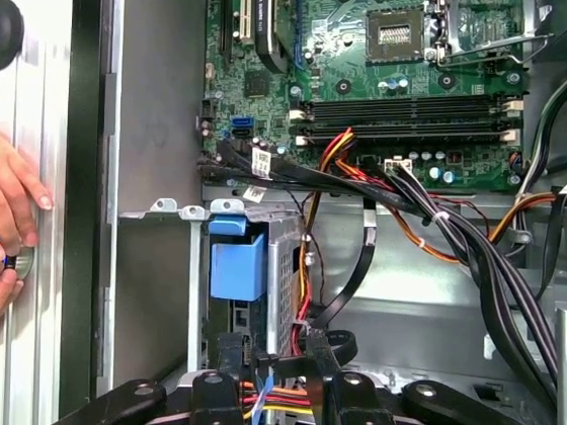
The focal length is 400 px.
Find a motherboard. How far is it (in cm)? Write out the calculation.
Position in the image: (377, 37)
Opposite edges: (206, 55), (522, 66)
Span in the image = sqrt((522 - 206)**2 + (66 - 55)**2) = 316 px
Actual span ~ 24.3 cm
Distance from the camera = focal length * actual span / span in the image = 400 * 24.3 / 316 = 30.8 cm
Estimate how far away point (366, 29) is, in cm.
31.3
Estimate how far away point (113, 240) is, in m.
0.200
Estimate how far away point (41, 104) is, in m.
0.430
